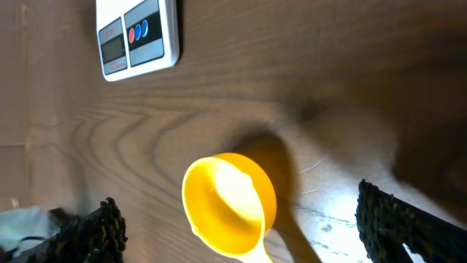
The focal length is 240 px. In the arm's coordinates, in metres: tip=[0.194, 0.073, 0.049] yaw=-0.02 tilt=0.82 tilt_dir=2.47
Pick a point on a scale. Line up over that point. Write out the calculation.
Scale: at (136, 28)
Spot straight below the gripper: (301, 190)
Offset right in the image: about -0.161 m
Offset up in the image: about 0.141 m
Image right, in the arm's axes = (cos(yaw), sin(yaw)) = (cos(-0.02), sin(-0.02)) = (1.000, -0.020)
Image up, in the arm's axes = (-sin(yaw), cos(yaw)) = (0.020, 1.000)
Move = offset right * image right + offset up * image up = -0.161 * (1.000, -0.020) + 0.141 * (0.020, 1.000) = (-0.158, 0.144) m
Goal = tip + move = (0.194, 0.073) + (-0.158, 0.144) = (0.036, 0.217) m
Length of the move = sqrt((-0.158)^2 + 0.144^2) = 0.214 m
Already lined up (within 0.02 m)? 0.214 >= 0.02, so no
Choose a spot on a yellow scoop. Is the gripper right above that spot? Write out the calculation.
Yellow scoop: at (228, 190)
Spot straight below the gripper: (301, 190)
Offset right in the image: about -0.051 m
Offset up in the image: about -0.005 m
Image right, in the arm's axes = (cos(yaw), sin(yaw)) = (cos(-0.02), sin(-0.02)) = (1.000, -0.020)
Image up, in the arm's axes = (-sin(yaw), cos(yaw)) = (0.020, 1.000)
Move = offset right * image right + offset up * image up = -0.051 * (1.000, -0.020) + (-0.005) * (0.020, 1.000) = (-0.051, -0.004) m
Goal = tip + move = (0.194, 0.073) + (-0.051, -0.004) = (0.143, 0.069) m
Length of the move = sqrt((-0.051)^2 + (-0.004)^2) = 0.051 m
Lined up (within 0.02 m)? 0.051 >= 0.02, so no
